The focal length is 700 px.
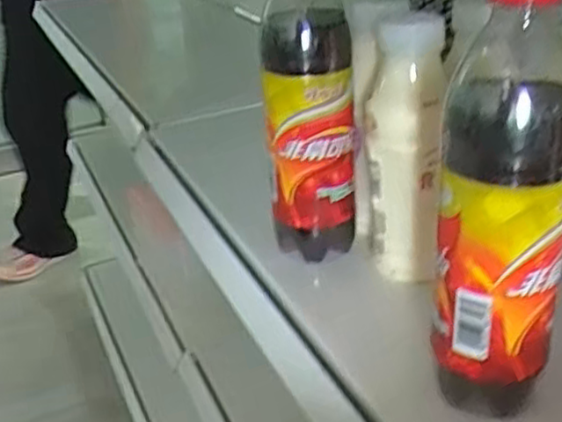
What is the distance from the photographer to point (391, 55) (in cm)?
43.6

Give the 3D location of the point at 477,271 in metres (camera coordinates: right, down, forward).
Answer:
(0.092, 0.028, 0.323)

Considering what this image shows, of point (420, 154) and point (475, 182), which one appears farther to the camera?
point (420, 154)

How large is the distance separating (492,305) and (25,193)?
1.769 metres

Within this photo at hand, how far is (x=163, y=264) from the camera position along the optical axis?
107.1 centimetres

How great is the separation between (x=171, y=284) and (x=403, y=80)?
2.386 feet

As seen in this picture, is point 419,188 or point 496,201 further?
point 419,188

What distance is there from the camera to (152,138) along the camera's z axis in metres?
0.762

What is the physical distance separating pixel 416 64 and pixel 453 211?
0.425 feet

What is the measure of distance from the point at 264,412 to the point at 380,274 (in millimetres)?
554

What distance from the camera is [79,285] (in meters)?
1.673

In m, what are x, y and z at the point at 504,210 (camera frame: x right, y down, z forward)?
(0.098, 0.000, 0.303)

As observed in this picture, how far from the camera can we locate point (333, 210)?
481 mm

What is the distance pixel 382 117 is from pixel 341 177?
60 millimetres

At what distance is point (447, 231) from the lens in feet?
1.091

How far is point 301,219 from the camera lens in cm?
48.7

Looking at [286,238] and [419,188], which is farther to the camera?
[286,238]

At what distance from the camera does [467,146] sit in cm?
31.3

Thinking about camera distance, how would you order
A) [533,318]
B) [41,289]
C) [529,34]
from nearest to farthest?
[529,34] < [533,318] < [41,289]

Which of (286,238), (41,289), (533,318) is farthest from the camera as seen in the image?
(41,289)

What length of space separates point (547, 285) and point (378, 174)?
15.2cm

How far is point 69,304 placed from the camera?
1.658 m

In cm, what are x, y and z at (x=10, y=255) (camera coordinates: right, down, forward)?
(-68.3, 11.1, 180.2)
